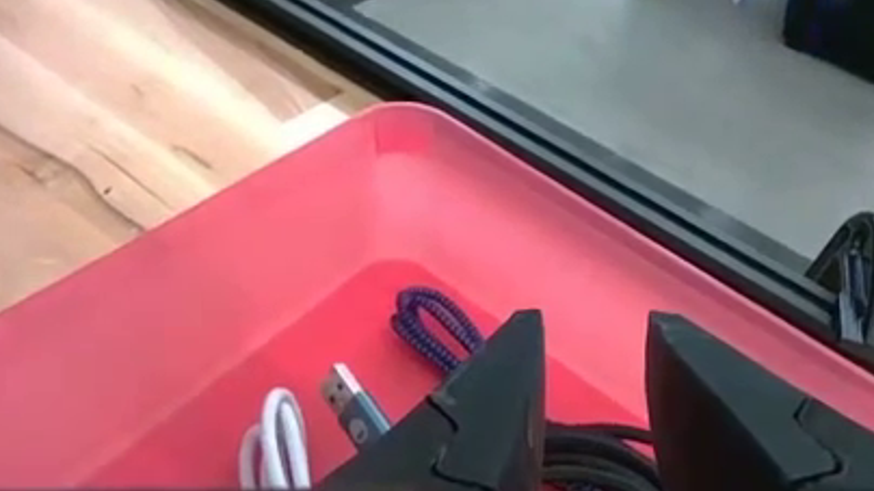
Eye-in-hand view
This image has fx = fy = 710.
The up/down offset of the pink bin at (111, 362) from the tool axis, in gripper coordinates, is 4.6 cm down.
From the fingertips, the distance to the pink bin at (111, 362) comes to 15.3 cm.
